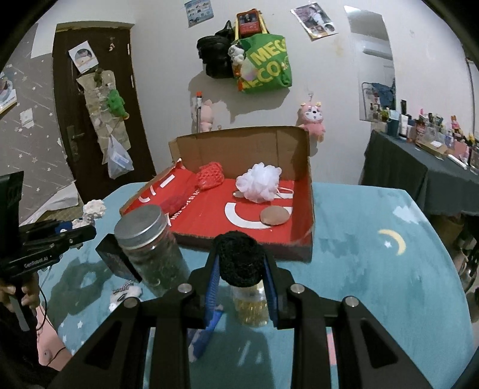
1. In a depth map where nearer surfaces are rendered brighter, which of the brown disc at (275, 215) or the black soft scrunchie would appear darker?
the brown disc
2. Suppose scene points in front of the lens get negative z values. Which object's z is the minimum of the two, the black soft scrunchie or the brown disc?
the brown disc
